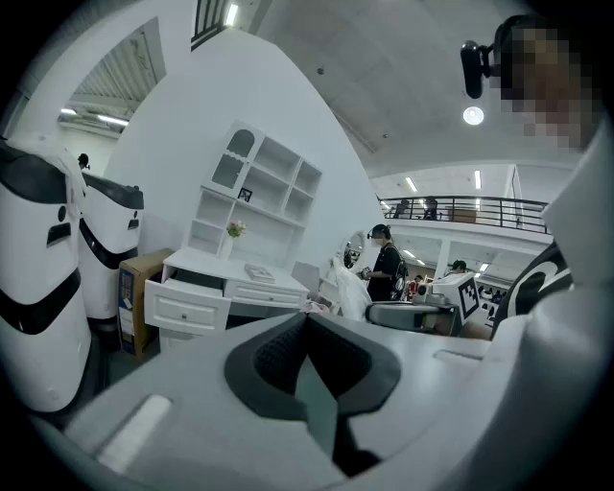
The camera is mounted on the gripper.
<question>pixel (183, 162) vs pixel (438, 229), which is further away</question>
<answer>Pixel (438, 229)</answer>
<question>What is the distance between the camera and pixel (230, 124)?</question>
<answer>3.8 feet</answer>
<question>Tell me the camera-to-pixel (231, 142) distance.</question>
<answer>3.2 feet</answer>
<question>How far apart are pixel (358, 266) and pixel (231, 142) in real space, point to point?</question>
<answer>7.7 feet</answer>
